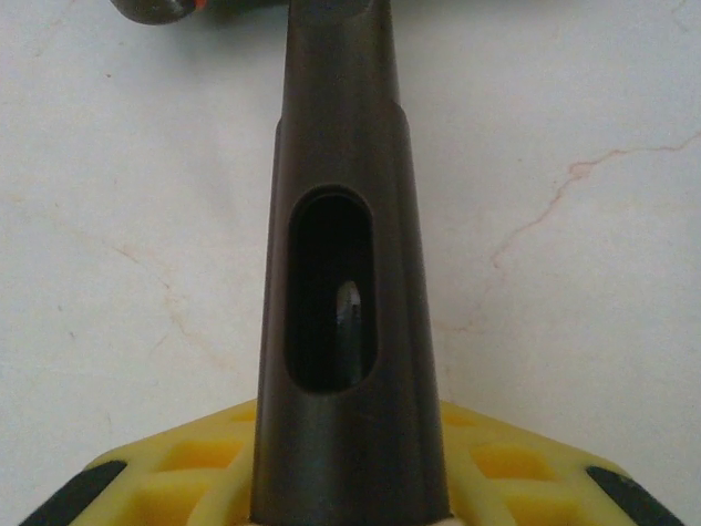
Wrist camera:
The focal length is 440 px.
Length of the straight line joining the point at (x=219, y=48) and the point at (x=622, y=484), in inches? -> 5.5 in
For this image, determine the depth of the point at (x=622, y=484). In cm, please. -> 6.1 cm
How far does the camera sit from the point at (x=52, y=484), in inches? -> 4.5 in
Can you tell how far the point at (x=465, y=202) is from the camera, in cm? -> 10.4 cm
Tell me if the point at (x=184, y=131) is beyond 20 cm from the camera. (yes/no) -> no
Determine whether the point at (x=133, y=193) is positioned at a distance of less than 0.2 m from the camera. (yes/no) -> yes
